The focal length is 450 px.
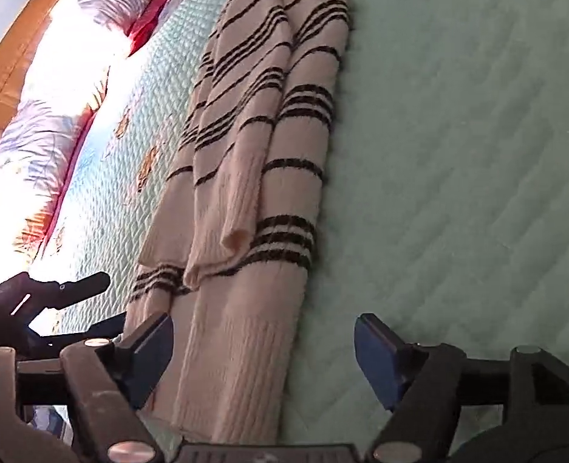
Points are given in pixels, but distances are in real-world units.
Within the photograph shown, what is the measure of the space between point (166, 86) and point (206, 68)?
0.973ft

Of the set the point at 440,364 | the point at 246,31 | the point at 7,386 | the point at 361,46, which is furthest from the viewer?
the point at 246,31

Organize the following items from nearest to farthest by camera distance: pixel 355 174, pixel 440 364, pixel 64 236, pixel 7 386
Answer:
pixel 7 386 → pixel 440 364 → pixel 355 174 → pixel 64 236

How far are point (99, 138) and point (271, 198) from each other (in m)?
0.99

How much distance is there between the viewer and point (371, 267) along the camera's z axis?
0.19m

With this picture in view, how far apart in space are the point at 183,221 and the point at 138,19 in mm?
1335

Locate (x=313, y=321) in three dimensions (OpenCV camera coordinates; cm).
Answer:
(1.3, 4.1, 20.3)

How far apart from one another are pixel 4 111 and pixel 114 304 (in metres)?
1.36

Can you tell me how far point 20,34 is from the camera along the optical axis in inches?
57.97

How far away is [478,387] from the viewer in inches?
3.31

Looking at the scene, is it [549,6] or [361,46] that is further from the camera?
[361,46]

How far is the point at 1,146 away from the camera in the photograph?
1.14 meters

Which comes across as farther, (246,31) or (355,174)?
(246,31)

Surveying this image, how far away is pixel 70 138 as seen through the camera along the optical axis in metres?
1.15

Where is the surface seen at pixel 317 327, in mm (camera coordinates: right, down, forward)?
(15, 43, 200)

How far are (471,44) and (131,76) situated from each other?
1104 millimetres

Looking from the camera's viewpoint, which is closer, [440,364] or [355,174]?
[440,364]

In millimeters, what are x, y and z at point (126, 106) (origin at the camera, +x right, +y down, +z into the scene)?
(-367, -289, 983)

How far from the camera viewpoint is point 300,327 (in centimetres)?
20.9

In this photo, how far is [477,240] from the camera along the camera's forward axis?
15.0 cm

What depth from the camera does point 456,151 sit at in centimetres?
17.3

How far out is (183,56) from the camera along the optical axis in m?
0.73

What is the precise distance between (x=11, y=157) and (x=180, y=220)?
103.4 centimetres
